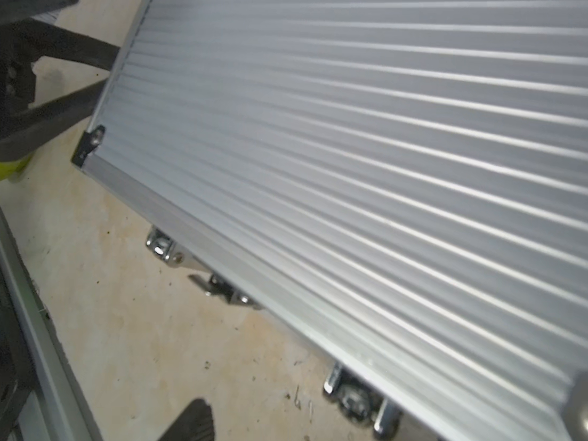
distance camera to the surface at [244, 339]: 6.4 inches
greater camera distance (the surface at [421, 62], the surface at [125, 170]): the surface at [125, 170]
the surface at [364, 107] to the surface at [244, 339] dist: 4.6 inches
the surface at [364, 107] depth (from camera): 3.1 inches
